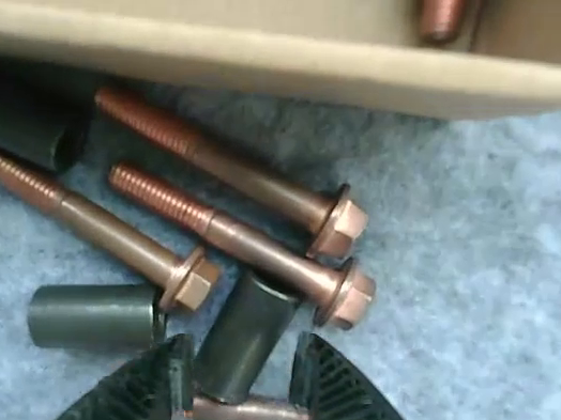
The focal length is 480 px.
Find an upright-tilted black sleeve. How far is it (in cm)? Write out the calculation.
Position in the image: (245, 330)
Opposite edges: (210, 397), (275, 280)
Apparent span = sqrt((275 - 210)^2 + (397 - 280)^2) = 134 px
Physical span: about 3.6 cm
Depth = focal length * physical span / apparent span = 480 * 3.6 / 134 = 12.9 cm
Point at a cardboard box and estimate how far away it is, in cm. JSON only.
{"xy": [198, 55], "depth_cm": 7.6}
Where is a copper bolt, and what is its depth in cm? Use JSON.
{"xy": [251, 413], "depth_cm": 13.4}
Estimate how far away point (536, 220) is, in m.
0.124
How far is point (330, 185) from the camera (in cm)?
12.8
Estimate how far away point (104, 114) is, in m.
0.127
